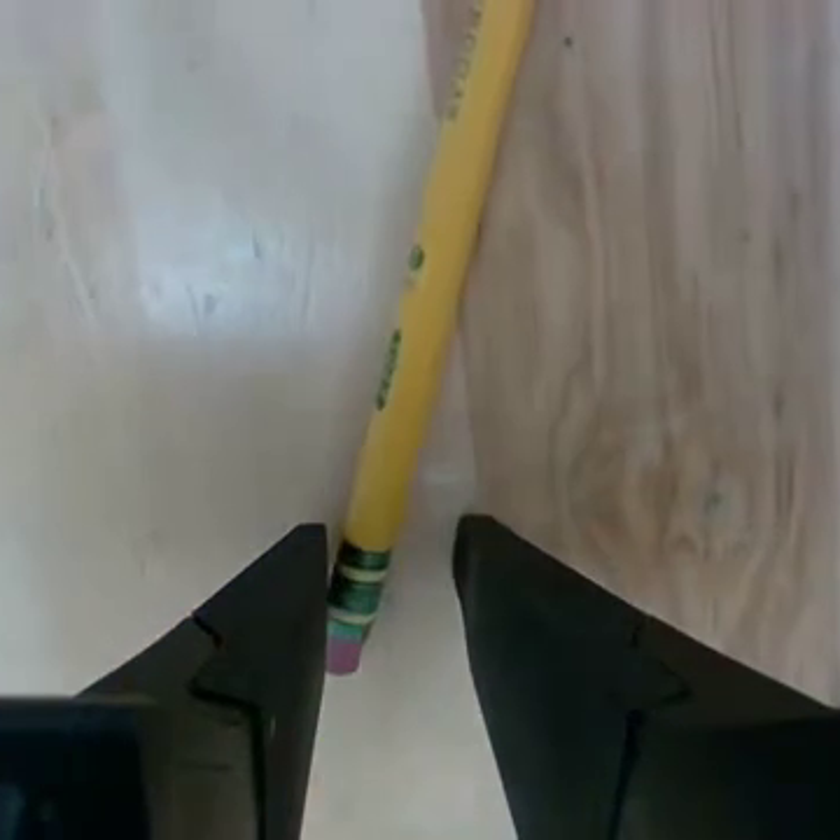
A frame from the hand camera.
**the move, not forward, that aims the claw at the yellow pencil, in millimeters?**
4 right, 53 up

